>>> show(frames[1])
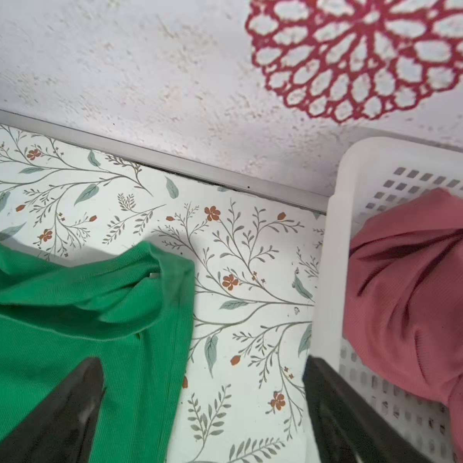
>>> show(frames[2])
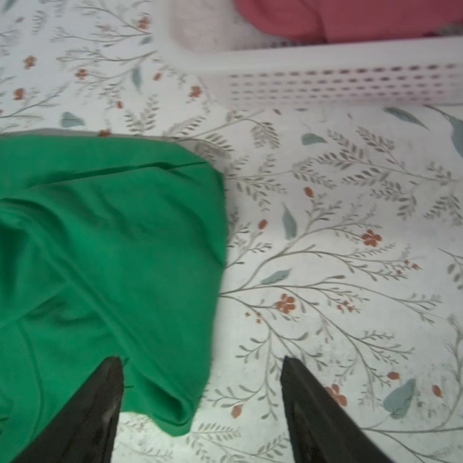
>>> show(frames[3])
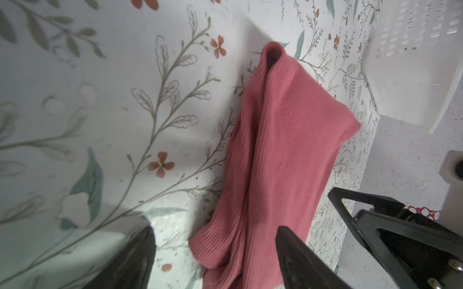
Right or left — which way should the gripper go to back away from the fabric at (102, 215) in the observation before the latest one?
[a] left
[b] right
b
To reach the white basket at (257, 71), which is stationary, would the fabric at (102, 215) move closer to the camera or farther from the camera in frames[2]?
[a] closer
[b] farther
a
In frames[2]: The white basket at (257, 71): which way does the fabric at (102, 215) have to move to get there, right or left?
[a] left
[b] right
b
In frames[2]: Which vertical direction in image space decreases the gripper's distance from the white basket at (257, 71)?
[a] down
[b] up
b
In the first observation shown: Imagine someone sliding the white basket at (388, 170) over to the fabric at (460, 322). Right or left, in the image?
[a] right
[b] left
a
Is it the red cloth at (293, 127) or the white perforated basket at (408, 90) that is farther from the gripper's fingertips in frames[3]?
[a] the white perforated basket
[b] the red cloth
a
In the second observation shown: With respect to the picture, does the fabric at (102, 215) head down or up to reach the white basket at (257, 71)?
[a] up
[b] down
a
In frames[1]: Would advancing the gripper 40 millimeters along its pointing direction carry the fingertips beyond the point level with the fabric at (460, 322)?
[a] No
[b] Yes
a
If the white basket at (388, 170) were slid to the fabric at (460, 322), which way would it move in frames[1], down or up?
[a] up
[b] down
b
